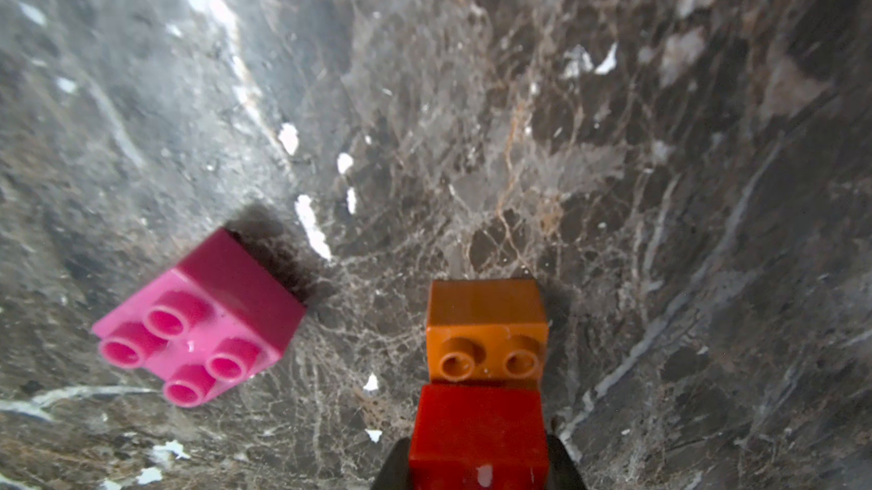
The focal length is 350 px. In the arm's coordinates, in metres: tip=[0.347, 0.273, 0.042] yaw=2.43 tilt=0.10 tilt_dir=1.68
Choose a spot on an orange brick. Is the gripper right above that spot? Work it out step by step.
Orange brick: pixel (487, 322)
Going straight down, the gripper lands at: (473, 454)
Gap right in the picture: about 0.004 m
Gap up in the picture: about 0.032 m
Picture right, in the arm's axes = (cos(yaw), sin(yaw)) = (cos(2.43), sin(2.43)) = (-0.757, 0.653)
Picture up, in the arm's axes = (-sin(yaw), cos(yaw)) = (-0.653, -0.757)
Move = gap right * picture right + gap up * picture up = 0.004 * (-0.757, 0.653) + 0.032 * (-0.653, -0.757) = (-0.024, -0.022) m
Target = tip + move = (0.347, 0.273) + (-0.024, -0.022) = (0.323, 0.251) m
Distance to move = sqrt((-0.024)^2 + (-0.022)^2) = 0.033 m
Lined up (within 0.02 m)? 0.033 >= 0.02, so no
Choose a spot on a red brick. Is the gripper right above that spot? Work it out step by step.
Red brick: pixel (480, 467)
Going straight down, the gripper lands at: (473, 454)
Gap right in the picture: about 0.001 m
Gap up in the picture: about 0.013 m, ignoring height (the point only appears below the landing spot because of the viewpoint)
Picture right, in the arm's axes = (cos(yaw), sin(yaw)) = (cos(2.43), sin(2.43)) = (-0.757, 0.653)
Picture up, in the arm's axes = (-sin(yaw), cos(yaw)) = (-0.653, -0.757)
Move = gap right * picture right + gap up * picture up = 0.001 * (-0.757, 0.653) + 0.013 * (-0.653, -0.757) = (-0.009, -0.009) m
Target = tip + move = (0.347, 0.273) + (-0.009, -0.009) = (0.338, 0.264) m
Distance to move = sqrt((-0.009)^2 + (-0.009)^2) = 0.013 m
Lined up (within 0.02 m)? 0.013 < 0.02, so yes
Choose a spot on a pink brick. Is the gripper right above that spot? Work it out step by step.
Pink brick: pixel (203, 318)
Going straight down, the gripper lands at: (473, 454)
Gap right in the picture: about -0.065 m
Gap up in the picture: about 0.037 m
Picture right, in the arm's axes = (cos(yaw), sin(yaw)) = (cos(2.43), sin(2.43)) = (-0.757, 0.653)
Picture up, in the arm's axes = (-sin(yaw), cos(yaw)) = (-0.653, -0.757)
Move = gap right * picture right + gap up * picture up = -0.065 * (-0.757, 0.653) + 0.037 * (-0.653, -0.757) = (0.025, -0.070) m
Target = tip + move = (0.347, 0.273) + (0.025, -0.070) = (0.372, 0.203) m
Distance to move = sqrt(0.025^2 + (-0.070)^2) = 0.074 m
Lined up (within 0.02 m)? 0.074 >= 0.02, so no
